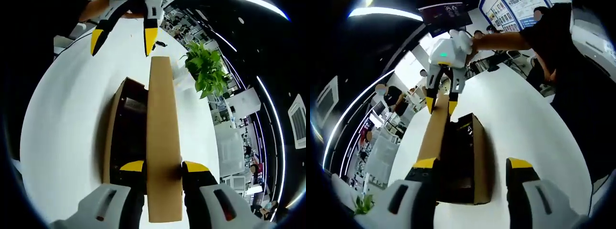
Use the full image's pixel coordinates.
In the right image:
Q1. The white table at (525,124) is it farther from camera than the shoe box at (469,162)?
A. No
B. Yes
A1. B

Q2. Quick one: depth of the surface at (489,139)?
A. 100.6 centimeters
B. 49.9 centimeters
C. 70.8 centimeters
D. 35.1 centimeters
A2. D

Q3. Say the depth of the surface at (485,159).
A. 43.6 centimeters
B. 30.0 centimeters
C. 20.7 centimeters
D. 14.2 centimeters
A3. B

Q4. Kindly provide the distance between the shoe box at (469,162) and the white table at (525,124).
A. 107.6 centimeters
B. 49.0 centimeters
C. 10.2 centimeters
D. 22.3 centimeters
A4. D

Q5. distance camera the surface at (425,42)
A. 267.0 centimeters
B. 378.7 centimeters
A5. B

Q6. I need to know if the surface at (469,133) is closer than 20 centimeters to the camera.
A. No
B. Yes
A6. A

